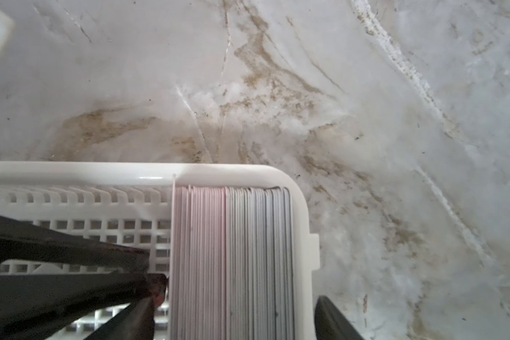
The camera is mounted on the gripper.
The white perforated basket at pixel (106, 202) appears at a camera distance of fourteen centimetres.
Aligning the TCP with the white perforated basket requires a shift to the left.
